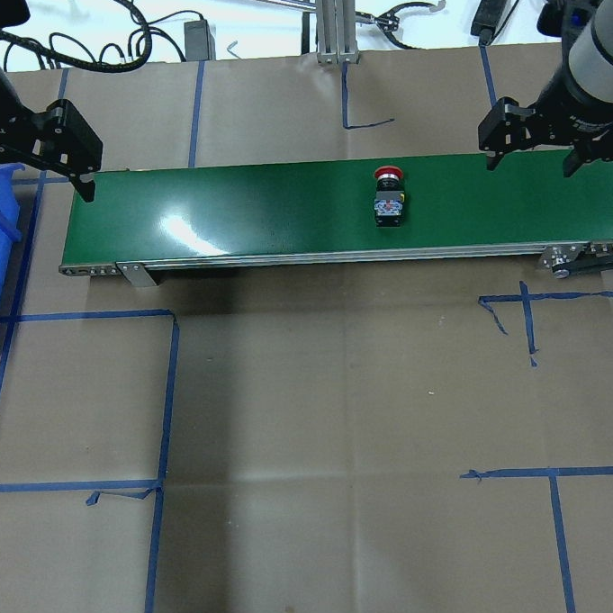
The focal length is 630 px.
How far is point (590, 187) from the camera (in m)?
0.863
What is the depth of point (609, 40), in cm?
49.1
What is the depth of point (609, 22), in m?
0.483
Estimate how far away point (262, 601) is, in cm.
73.6
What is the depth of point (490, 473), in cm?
77.7
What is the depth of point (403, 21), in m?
1.210
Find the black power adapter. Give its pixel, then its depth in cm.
(199, 39), 120.9 cm
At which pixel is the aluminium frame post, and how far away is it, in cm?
(335, 11), 97.4 cm
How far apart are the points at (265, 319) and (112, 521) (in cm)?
32.3
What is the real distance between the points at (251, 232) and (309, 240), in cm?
8.2
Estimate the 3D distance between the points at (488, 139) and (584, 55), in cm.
14.0
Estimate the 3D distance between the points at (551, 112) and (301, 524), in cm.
53.9
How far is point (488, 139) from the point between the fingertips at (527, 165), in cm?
9.3
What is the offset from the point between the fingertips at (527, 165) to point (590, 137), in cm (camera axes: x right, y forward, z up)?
2.1, -12.4, -0.3
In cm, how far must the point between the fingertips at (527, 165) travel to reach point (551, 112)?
13.2
